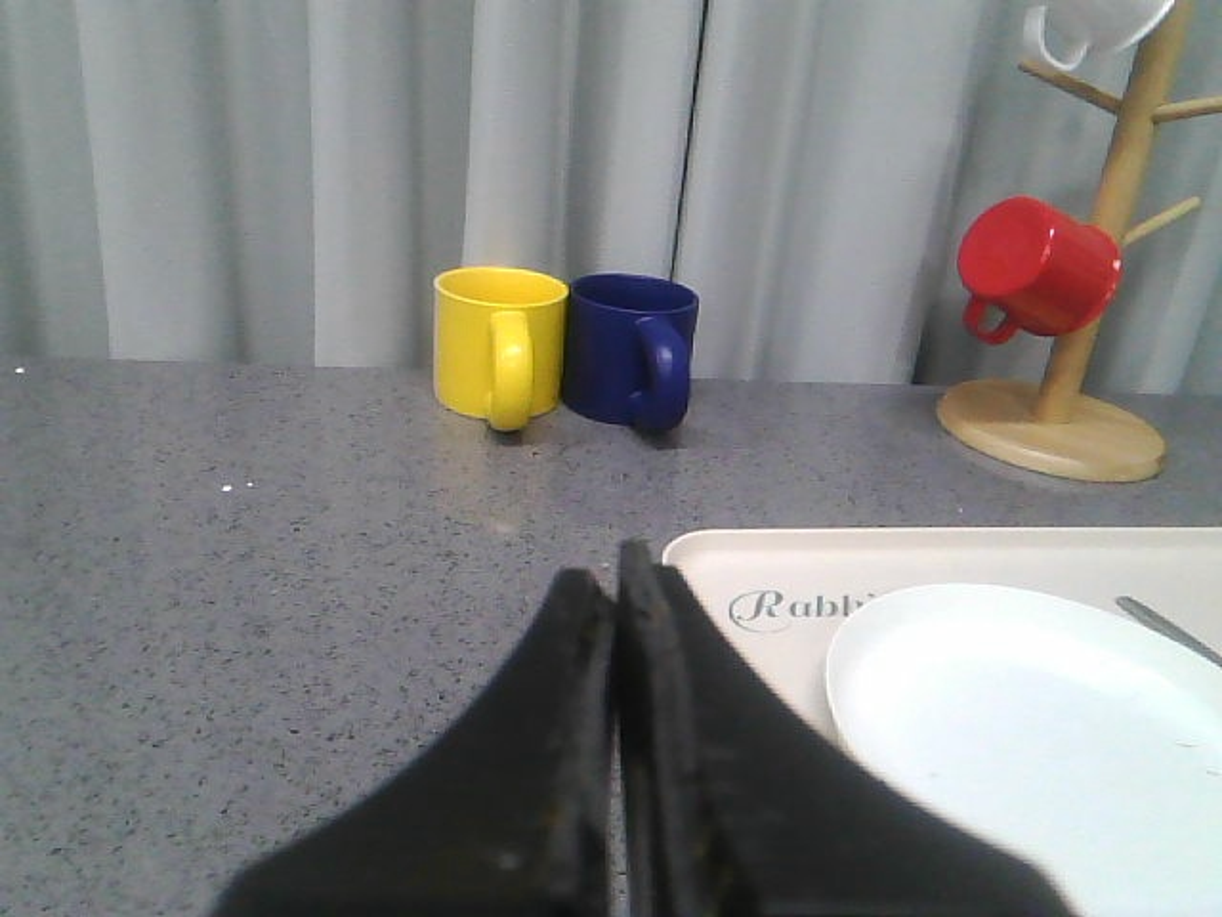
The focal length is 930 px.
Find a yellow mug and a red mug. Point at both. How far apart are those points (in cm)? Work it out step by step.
Yellow mug: at (499, 316), depth ~ 57.6 cm
Red mug: at (1033, 262), depth ~ 55.6 cm
Difference in the image plane ~ 32.0 cm
Depth difference = 57.6 - 55.6 = 2.0 cm
Distance = sqrt(difference in the image plane**2 + depth difference**2) = sqrt(32.0**2 + 2.0**2) = 32.1 cm
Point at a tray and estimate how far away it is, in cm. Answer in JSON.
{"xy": [778, 591], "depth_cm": 45.6}
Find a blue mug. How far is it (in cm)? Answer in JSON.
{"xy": [631, 325], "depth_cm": 59.0}
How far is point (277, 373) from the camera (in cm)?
65.2
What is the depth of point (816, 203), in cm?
68.2
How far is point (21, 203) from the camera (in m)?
0.632
